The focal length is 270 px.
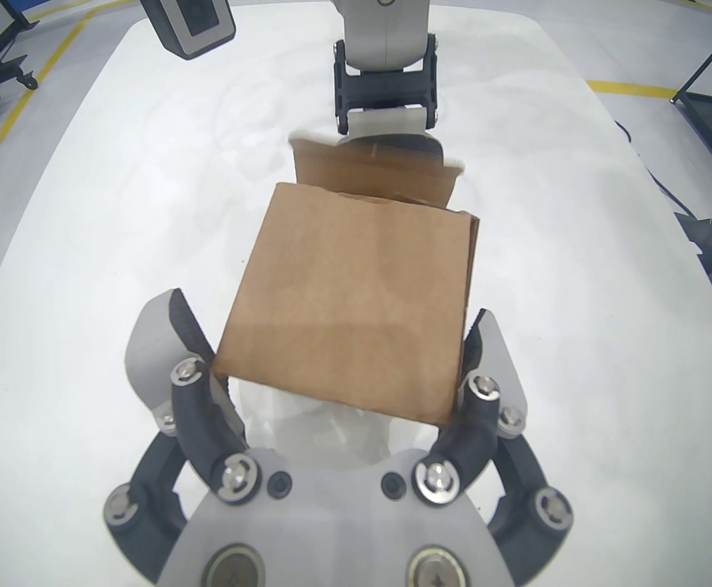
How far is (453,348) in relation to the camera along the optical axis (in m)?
0.094

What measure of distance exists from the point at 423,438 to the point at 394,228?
0.397ft

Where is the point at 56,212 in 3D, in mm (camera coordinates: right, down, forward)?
(-246, -74, 212)

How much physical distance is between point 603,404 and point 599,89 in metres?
1.838

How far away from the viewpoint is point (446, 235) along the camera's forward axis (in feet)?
0.358

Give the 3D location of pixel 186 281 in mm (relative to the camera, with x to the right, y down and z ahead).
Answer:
(-111, -12, 189)

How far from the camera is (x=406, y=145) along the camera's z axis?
0.421 feet

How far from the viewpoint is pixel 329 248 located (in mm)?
108

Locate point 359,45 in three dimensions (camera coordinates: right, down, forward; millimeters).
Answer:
(9, -112, 113)

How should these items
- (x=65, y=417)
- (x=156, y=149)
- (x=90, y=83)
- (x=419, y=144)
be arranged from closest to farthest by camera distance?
(x=419, y=144) < (x=65, y=417) < (x=156, y=149) < (x=90, y=83)

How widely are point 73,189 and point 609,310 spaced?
452mm

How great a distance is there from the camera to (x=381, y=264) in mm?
105

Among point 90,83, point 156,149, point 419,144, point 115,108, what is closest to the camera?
point 419,144

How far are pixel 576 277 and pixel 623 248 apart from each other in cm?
6.2

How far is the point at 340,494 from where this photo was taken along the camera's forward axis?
0.188ft

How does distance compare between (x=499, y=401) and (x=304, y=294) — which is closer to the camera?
(x=499, y=401)

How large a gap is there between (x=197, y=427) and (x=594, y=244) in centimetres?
29.1

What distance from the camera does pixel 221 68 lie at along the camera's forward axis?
0.288 m

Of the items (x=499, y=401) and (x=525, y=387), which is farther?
(x=525, y=387)

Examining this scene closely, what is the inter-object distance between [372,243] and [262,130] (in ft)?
0.705

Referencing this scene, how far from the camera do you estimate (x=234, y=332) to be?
9.5 cm

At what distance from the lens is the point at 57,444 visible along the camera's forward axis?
0.147 metres

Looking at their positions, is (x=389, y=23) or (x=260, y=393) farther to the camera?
(x=260, y=393)
